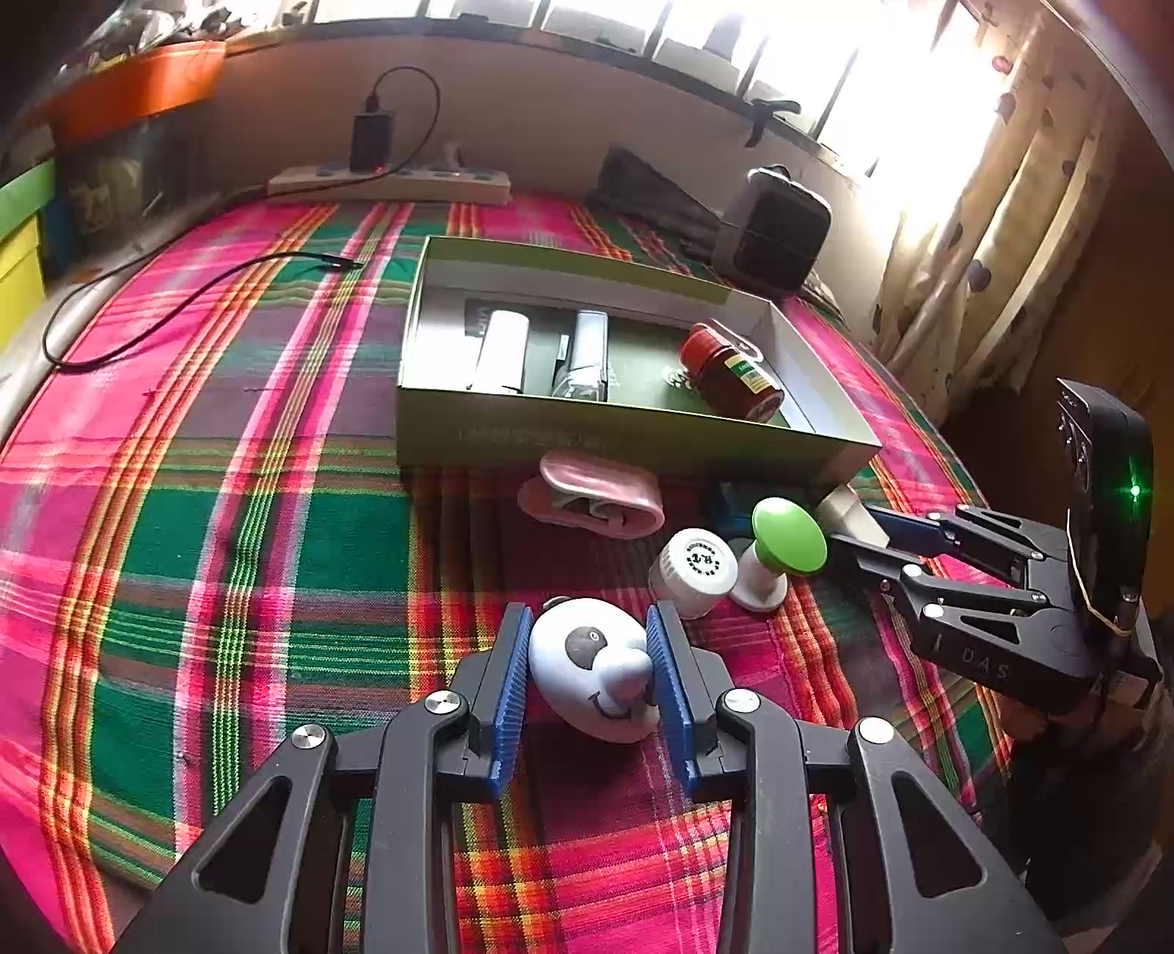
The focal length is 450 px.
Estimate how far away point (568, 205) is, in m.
0.450
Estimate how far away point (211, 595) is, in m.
0.103
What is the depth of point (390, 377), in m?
0.183
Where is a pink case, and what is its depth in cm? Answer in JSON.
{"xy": [609, 498], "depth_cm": 14.4}
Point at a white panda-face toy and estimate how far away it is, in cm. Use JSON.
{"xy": [588, 650], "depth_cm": 10.5}
